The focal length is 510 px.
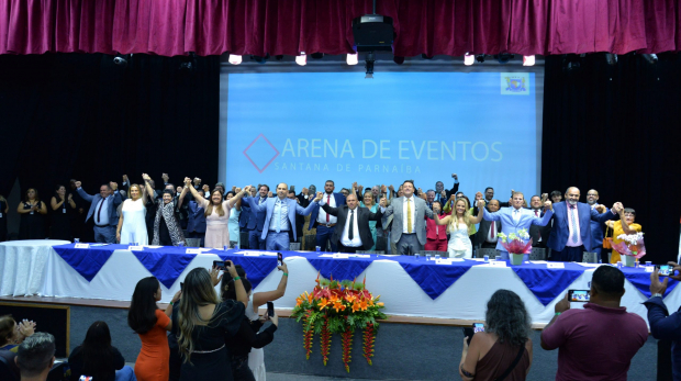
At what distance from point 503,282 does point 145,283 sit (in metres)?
2.91

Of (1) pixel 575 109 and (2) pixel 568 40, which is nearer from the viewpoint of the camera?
(2) pixel 568 40

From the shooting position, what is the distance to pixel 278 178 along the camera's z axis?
890 cm

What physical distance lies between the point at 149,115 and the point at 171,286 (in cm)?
566

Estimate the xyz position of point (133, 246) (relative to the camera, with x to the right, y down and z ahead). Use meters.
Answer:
(-2.06, 0.56, 5.11)

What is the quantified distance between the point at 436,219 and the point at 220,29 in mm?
3641

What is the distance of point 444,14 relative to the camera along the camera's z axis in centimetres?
627

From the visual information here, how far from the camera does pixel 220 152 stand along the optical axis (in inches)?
369

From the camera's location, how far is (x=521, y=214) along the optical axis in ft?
18.1

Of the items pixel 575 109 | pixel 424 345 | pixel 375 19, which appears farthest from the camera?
pixel 575 109

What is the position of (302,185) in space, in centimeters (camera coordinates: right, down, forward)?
(-65, -9, 880)

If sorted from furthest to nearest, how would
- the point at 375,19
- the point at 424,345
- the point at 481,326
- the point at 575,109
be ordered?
1. the point at 575,109
2. the point at 375,19
3. the point at 424,345
4. the point at 481,326

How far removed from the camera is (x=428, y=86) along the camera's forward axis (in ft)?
28.5

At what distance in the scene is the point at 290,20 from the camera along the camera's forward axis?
6477mm

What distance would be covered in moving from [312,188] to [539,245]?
3.53 meters

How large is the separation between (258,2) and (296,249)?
328cm

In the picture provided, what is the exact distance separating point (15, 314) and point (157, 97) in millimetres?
5576

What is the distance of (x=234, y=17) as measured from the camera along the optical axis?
6598mm

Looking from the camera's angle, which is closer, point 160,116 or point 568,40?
point 568,40

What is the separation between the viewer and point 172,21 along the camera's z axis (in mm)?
6656

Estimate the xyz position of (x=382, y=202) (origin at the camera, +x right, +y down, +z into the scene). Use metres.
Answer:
(0.56, 0.16, 6.82)

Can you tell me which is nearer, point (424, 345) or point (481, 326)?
point (481, 326)

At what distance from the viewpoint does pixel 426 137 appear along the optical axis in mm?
8602
